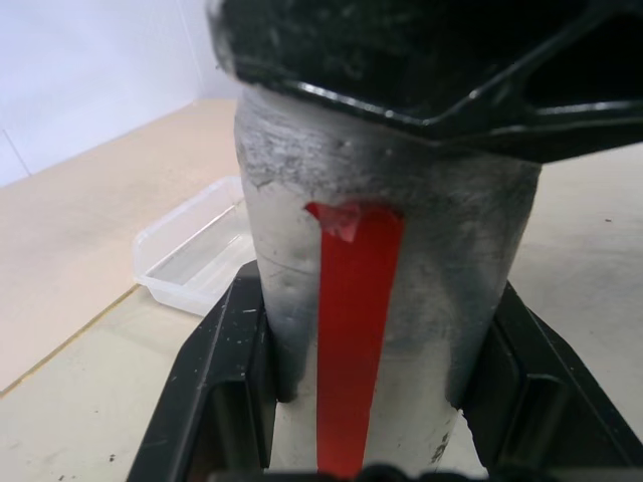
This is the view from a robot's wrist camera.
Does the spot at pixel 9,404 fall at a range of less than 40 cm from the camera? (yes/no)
yes
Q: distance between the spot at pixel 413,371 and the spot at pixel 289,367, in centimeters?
2.1
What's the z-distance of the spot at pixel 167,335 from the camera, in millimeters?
229
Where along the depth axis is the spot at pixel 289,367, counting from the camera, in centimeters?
7.0
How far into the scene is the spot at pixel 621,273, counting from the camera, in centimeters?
21.4
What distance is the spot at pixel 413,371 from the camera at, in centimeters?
6.4
